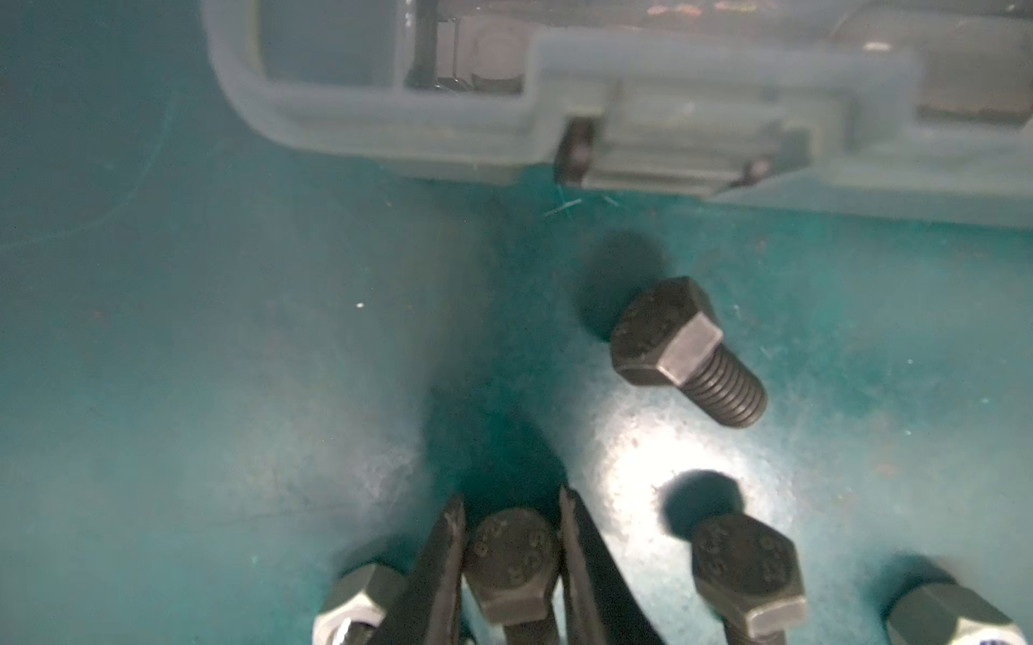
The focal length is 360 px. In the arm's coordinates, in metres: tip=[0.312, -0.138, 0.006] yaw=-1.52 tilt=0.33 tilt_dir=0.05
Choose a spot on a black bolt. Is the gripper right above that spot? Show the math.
Black bolt: at (513, 557)
Where the gripper would land: (507, 520)
Error right in the picture ≈ 0.002 m
Error up in the picture ≈ -0.004 m
Picture right, in the arm's axes = (cos(yaw), sin(yaw)) = (cos(-1.52), sin(-1.52)) = (0.051, -0.999)
Picture up, in the arm's axes = (-sin(yaw), cos(yaw)) = (0.999, 0.051)
Move = error right × picture right + error up × picture up = 0.002 × (0.051, -0.999) + (-0.004) × (0.999, 0.051) = (-0.004, -0.002) m
Goal = tip + move = (0.312, -0.138) + (-0.004, -0.002) = (0.308, -0.140) m
Distance to move = √((-0.004)² + (-0.002)²) = 0.004 m
Lined up (within 0.02 m)? 0.004 < 0.02, so yes
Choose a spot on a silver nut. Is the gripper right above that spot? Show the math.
Silver nut: at (357, 603)
Where the gripper would land: (507, 520)
Error right in the picture ≈ -0.036 m
Error up in the picture ≈ -0.016 m
Picture right, in the arm's axes = (cos(yaw), sin(yaw)) = (cos(-1.52), sin(-1.52)) = (0.051, -0.999)
Picture up, in the arm's axes = (-sin(yaw), cos(yaw)) = (0.999, 0.051)
Move = error right × picture right + error up × picture up = -0.036 × (0.051, -0.999) + (-0.016) × (0.999, 0.051) = (-0.018, 0.035) m
Goal = tip + move = (0.312, -0.138) + (-0.018, 0.035) = (0.294, -0.103) m
Distance to move = √((-0.018)² + 0.035²) = 0.039 m
Lined up (within 0.02 m)? 0.039 ≥ 0.02, so no
